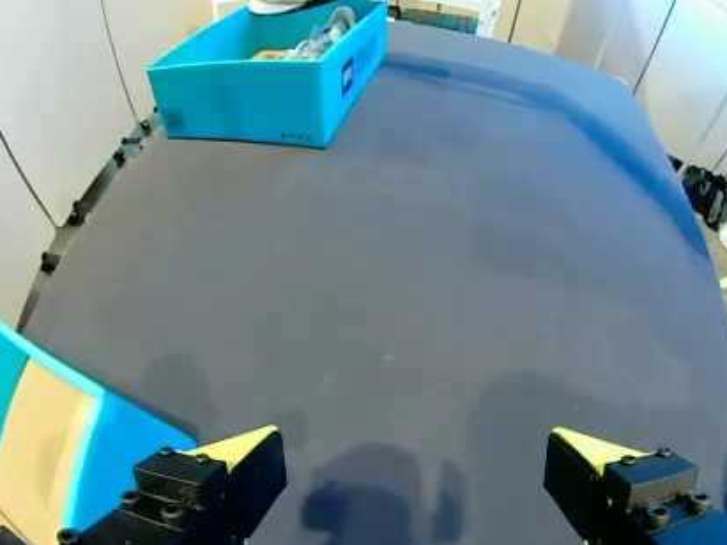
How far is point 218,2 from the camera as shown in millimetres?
1618

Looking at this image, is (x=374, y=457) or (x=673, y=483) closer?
(x=673, y=483)

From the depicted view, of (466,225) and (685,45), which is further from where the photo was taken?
(685,45)

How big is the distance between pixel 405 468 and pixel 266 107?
47.1cm

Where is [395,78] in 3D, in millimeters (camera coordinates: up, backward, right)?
(377, -658, 50)

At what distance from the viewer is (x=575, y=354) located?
333mm

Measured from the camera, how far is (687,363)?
12.44 inches

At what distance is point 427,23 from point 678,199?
5.262ft

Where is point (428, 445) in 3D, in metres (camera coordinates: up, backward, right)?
(-0.147, -0.292, 0.053)

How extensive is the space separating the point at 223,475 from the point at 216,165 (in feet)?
1.688

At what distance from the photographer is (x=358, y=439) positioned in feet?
0.972

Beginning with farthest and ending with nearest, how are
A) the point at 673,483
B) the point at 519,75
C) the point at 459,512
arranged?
the point at 519,75
the point at 459,512
the point at 673,483

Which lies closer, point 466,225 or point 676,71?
point 466,225

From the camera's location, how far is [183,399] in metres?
0.315

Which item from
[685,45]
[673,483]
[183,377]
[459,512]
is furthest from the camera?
[685,45]

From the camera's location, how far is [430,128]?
555 millimetres

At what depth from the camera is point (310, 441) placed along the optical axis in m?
0.295

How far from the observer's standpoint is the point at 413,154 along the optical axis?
0.513 m

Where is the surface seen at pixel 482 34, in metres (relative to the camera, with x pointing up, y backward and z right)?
(1.177, -1.496, 0.529)

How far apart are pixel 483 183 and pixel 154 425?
484 millimetres

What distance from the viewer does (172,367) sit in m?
0.334

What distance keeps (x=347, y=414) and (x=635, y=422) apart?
0.293 m

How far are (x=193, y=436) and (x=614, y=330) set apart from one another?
0.451m
